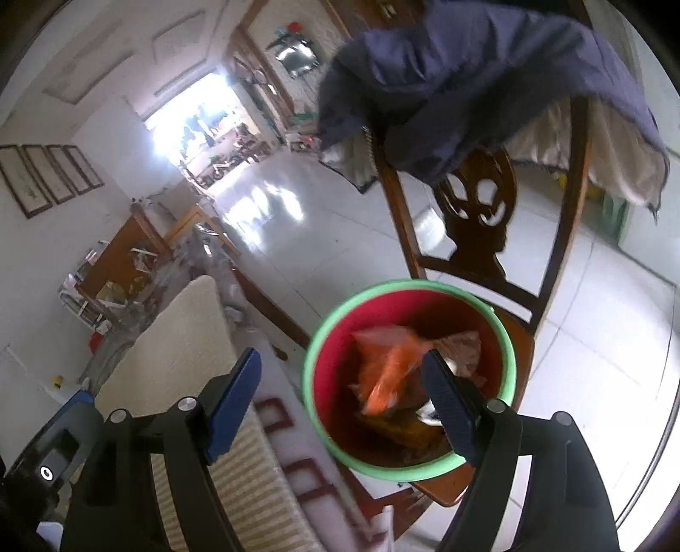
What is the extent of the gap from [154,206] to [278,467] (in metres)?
3.72

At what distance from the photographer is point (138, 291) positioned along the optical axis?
676 millimetres

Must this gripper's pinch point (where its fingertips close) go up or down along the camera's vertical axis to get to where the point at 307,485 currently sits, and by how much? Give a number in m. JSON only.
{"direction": "down", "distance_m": 0.118}

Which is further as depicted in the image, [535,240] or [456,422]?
[535,240]

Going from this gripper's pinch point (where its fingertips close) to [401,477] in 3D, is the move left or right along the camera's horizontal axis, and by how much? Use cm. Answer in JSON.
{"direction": "right", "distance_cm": 5.4}

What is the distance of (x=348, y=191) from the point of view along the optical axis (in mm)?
2038

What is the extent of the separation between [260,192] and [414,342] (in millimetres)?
3205

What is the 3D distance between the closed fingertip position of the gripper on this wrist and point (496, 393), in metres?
0.18

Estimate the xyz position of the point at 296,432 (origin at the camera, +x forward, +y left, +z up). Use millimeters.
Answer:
(204, 40, -130)

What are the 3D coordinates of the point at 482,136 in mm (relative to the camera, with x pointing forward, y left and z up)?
(271, -191, 201)

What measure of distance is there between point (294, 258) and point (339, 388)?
147.4 cm

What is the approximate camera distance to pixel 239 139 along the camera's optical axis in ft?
14.07

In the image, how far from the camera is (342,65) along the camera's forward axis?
0.33m

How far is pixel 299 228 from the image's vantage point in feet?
6.57

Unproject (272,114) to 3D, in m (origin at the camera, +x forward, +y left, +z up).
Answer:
(3.794, 1.213, 3.052)

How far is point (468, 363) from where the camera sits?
29.1cm

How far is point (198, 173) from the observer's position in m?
4.18

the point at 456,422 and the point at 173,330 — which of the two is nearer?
the point at 456,422

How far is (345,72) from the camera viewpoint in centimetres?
33.4

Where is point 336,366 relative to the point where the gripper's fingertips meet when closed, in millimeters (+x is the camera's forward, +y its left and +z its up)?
(225, 6, -76)

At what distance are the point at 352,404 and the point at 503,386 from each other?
23.0 centimetres

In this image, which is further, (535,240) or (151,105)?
(151,105)

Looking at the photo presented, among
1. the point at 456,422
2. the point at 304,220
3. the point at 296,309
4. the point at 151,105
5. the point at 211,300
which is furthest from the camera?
the point at 151,105

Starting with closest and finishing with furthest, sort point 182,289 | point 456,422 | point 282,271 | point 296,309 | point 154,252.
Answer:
1. point 456,422
2. point 182,289
3. point 154,252
4. point 296,309
5. point 282,271

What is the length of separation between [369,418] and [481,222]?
14.91 inches

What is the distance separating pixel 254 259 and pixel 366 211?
3.151ft

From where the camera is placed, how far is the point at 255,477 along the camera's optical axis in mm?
169
